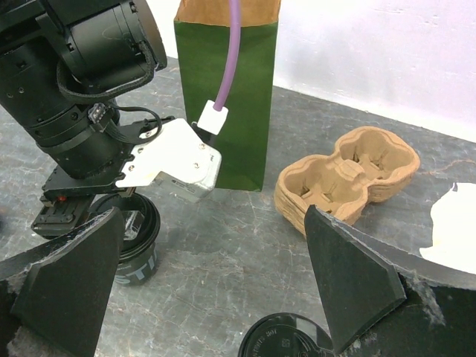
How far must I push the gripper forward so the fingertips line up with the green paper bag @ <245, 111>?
The gripper's remaining advance to be level with the green paper bag @ <245, 111> is 0.241 m.
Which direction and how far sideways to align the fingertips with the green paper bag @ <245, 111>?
Seen from the wrist camera, the green paper bag @ <245, 111> is offset from the fingertips by 0.038 m right.
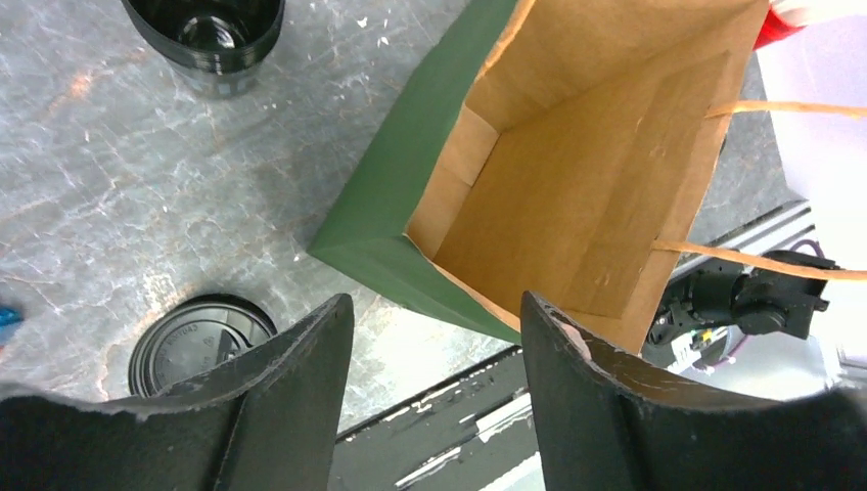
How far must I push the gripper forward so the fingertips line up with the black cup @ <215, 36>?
The gripper's remaining advance to be level with the black cup @ <215, 36> is 0.262 m.
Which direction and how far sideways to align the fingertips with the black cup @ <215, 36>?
Seen from the wrist camera, the black cup @ <215, 36> is offset from the fingertips by 0.171 m left.
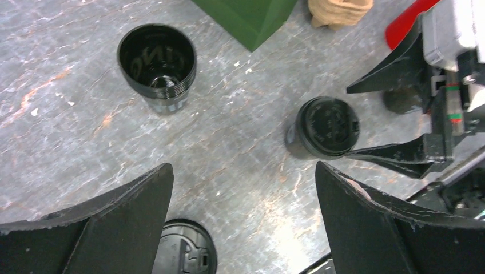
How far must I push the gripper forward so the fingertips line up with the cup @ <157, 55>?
The gripper's remaining advance to be level with the cup @ <157, 55> is 0.226 m.
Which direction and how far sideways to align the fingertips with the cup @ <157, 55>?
Seen from the wrist camera, the cup @ <157, 55> is offset from the fingertips by 0.120 m left.
